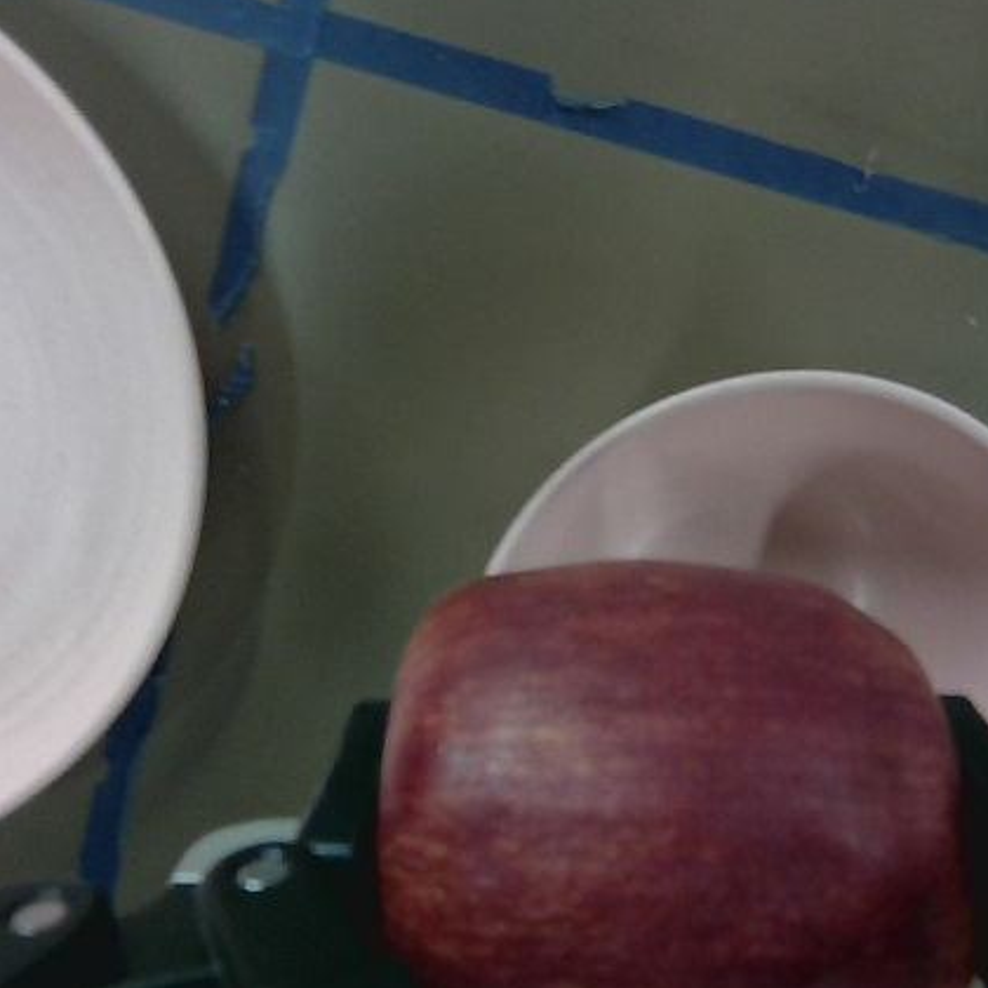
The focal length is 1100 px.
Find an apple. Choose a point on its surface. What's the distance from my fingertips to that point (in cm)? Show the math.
Where the fingertips would meet: at (658, 757), depth ~ 15.9 cm
Apple: at (666, 812), depth ~ 11.7 cm
Ahead = object depth - fingertip depth = 11.7 - 15.9 = -4.2 cm
Right of the fingertips ~ -0.2 cm
Down from the fingertips ~ -0.4 cm
Straight-line distance = sqrt(ahead**2 + right**2 + down**2) = sqrt((-4.2)**2 + (-0.2)**2 + (-0.4)**2) = 4.2 cm
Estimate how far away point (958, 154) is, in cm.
23.8
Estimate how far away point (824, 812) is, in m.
0.120
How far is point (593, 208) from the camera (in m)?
0.238
